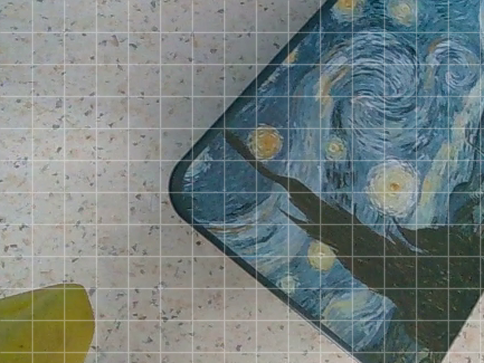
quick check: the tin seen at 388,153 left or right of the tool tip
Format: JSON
{"result": "right"}
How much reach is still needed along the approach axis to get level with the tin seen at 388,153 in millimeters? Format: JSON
{"result_mm": 89}
